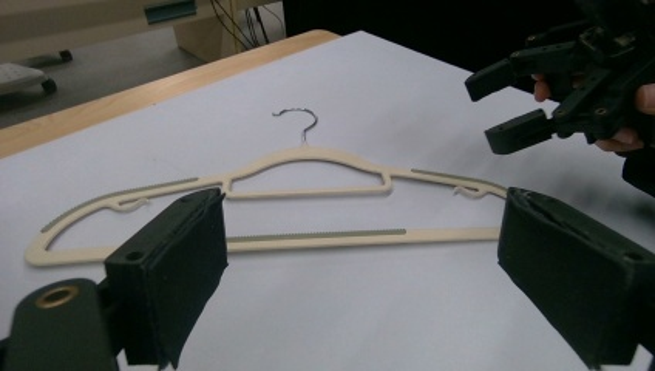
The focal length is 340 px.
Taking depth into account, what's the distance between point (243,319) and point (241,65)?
My estimate is 42.7 centimetres.
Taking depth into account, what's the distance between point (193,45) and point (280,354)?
My estimate is 198.8 centimetres.
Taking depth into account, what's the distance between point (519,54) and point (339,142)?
My estimate is 18.5 centimetres.
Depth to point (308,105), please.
Maybe 41.6 centimetres.
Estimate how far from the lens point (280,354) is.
20.5 centimetres or so.
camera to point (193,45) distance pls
About 184.1 centimetres from the camera.
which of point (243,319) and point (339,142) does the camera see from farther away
It would be point (339,142).
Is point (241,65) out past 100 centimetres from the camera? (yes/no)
no
